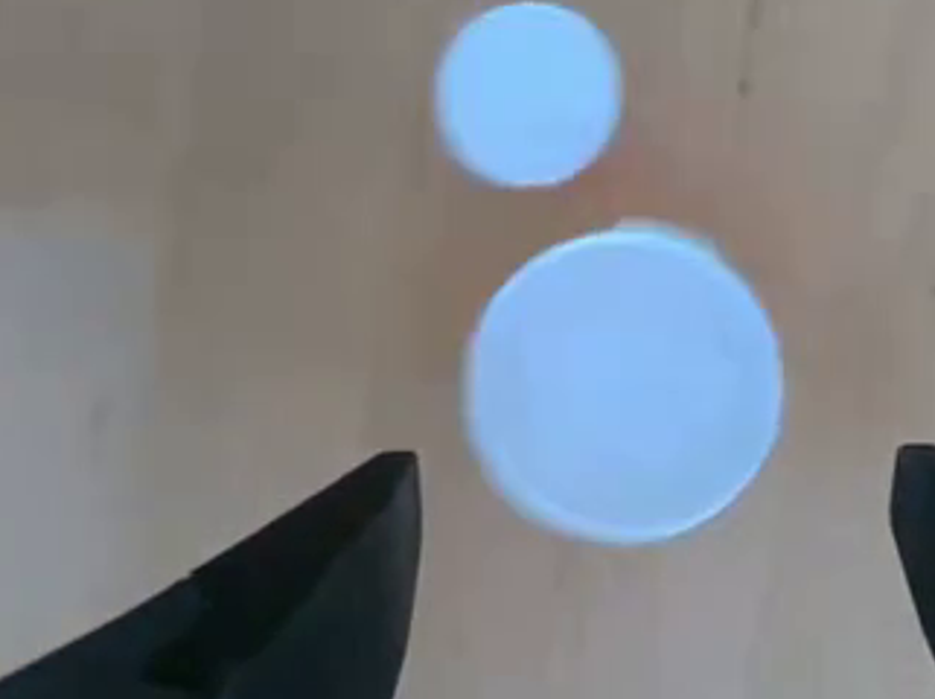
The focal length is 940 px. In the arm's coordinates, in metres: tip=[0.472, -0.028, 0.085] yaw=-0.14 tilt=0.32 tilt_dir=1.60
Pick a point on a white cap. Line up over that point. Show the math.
White cap: pixel (621, 382)
Going straight down, the gripper lands at: (652, 455)
Error right in the image ≈ -0.005 m
Error up in the image ≈ 0.010 m
Image right, in the arm's axes = (cos(yaw), sin(yaw)) = (cos(-0.14), sin(-0.14)) = (0.990, -0.140)
Image up, in the arm's axes = (-sin(yaw), cos(yaw)) = (0.140, 0.990)
Move = error right × image right + error up × image up = -0.005 × (0.990, -0.140) + 0.010 × (0.140, 0.990) = (-0.004, 0.011) m
Target = tip + move = (0.472, -0.028) + (-0.004, 0.011) = (0.468, -0.017) m
Distance to move = √((-0.004)² + 0.011²) = 0.012 m
Lined up before moving (within 0.02 m)? 0.012 < 0.02, so yes
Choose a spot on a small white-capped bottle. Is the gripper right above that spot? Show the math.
Small white-capped bottle: pixel (528, 94)
Going straight down, the gripper lands at: (652, 455)
Error right in the image ≈ -0.018 m
Error up in the image ≈ 0.052 m
Image right, in the arm's axes = (cos(yaw), sin(yaw)) = (cos(-0.14), sin(-0.14)) = (0.990, -0.140)
Image up, in the arm's axes = (-sin(yaw), cos(yaw)) = (0.140, 0.990)
Move = error right × image right + error up × image up = -0.018 × (0.990, -0.140) + 0.052 × (0.140, 0.990) = (-0.011, 0.054) m
Target = tip + move = (0.472, -0.028) + (-0.011, 0.054) = (0.461, 0.026) m
Distance to move = √((-0.011)² + 0.054²) = 0.055 m
Lined up (within 0.02 m)? 0.055 ≥ 0.02, so no
